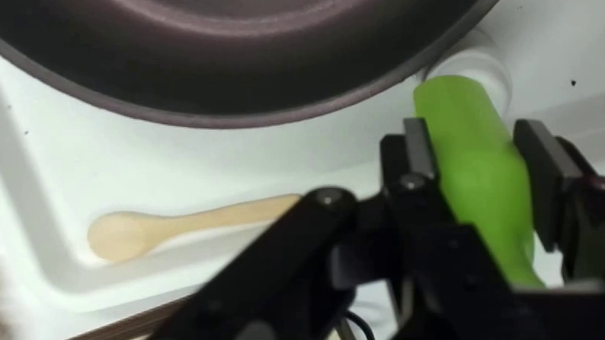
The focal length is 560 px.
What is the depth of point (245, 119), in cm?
25.1
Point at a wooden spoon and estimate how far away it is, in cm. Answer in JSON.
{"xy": [128, 233], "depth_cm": 32.5}
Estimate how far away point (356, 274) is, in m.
0.119
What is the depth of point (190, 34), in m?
0.295
